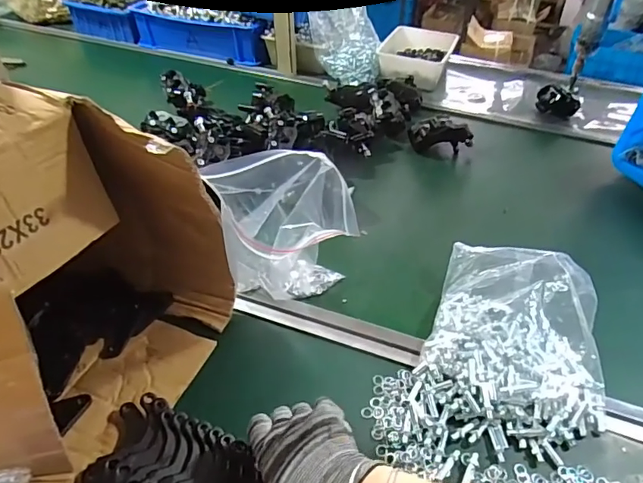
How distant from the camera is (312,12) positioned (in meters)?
1.109

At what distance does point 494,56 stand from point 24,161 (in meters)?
2.573

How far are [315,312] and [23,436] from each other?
318 millimetres

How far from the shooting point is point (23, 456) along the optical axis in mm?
433

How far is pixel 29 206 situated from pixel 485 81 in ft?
3.369

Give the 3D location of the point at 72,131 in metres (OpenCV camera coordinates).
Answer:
(-0.218, -0.096, 0.445)

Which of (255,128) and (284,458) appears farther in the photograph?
(255,128)

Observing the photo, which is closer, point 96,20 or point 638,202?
point 638,202

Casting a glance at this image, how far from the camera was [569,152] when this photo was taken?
94.3cm

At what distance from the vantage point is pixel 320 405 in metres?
0.439

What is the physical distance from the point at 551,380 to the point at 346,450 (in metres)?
0.246

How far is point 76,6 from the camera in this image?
1.324 m

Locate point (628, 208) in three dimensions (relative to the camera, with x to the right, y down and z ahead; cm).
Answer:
(53.1, -5.7, 79.5)

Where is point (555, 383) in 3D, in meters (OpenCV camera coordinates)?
(0.249, 0.151, 0.496)

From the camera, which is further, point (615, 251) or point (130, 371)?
point (615, 251)

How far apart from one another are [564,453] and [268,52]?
1068 mm

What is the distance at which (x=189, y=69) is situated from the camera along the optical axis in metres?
1.319

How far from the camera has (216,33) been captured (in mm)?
1203

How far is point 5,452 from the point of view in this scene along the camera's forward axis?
1.388ft

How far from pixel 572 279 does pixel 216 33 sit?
3.336 ft

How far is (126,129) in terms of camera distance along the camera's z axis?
0.423 meters

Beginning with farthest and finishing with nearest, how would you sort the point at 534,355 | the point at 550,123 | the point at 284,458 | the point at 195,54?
the point at 195,54
the point at 550,123
the point at 534,355
the point at 284,458

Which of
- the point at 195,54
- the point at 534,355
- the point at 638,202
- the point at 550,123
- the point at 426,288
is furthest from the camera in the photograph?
the point at 195,54
